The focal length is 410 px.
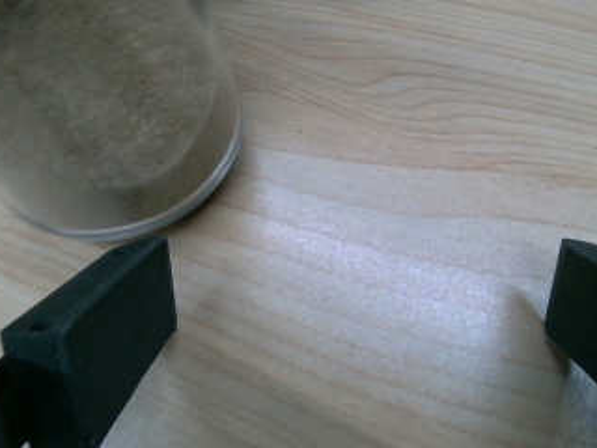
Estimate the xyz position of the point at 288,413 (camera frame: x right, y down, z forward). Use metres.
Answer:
(-0.003, 0.056, 0.120)

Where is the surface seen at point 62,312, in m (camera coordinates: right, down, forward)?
(-0.036, 0.013, 0.064)

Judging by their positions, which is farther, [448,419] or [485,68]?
[485,68]

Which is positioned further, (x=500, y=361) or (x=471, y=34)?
(x=471, y=34)

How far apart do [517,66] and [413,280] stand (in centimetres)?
10.5

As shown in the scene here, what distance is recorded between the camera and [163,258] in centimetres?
9.1

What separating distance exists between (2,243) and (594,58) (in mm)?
246

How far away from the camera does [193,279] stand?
5.54 inches

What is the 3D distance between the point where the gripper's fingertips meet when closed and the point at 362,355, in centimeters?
3.7

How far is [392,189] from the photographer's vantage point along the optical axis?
0.147 m

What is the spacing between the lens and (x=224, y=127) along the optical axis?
0.140 metres

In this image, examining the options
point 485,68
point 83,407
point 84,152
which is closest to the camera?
point 83,407

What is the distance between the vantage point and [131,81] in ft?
0.342

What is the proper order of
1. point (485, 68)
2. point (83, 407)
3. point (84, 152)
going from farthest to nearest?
point (485, 68) > point (84, 152) > point (83, 407)

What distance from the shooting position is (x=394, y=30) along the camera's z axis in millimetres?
179

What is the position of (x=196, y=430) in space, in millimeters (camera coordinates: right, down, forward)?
(-29, 60, 120)

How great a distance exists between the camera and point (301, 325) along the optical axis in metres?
0.131

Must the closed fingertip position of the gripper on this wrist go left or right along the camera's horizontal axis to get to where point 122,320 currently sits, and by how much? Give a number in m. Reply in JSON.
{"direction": "left", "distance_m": 0.048}

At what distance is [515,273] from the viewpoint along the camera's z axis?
0.421 ft

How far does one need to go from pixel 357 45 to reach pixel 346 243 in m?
0.094

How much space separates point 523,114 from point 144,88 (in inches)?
5.36

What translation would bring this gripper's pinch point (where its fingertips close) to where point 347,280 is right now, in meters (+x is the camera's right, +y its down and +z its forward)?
(0.001, 0.013, 0.024)

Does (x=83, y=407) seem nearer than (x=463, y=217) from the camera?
Yes

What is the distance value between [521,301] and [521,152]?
0.058m

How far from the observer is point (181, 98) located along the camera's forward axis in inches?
4.63

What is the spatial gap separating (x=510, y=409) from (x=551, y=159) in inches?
3.52

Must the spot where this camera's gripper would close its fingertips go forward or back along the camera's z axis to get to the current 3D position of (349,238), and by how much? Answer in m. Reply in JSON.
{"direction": "forward", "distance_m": 0.030}
